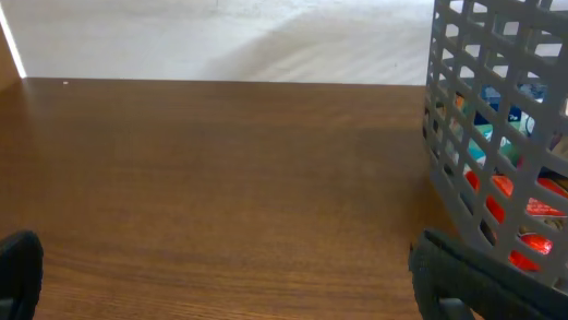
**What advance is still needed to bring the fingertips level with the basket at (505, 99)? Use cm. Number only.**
13.6

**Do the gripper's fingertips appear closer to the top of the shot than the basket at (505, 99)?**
no

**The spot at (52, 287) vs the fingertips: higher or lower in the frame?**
lower

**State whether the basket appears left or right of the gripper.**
right

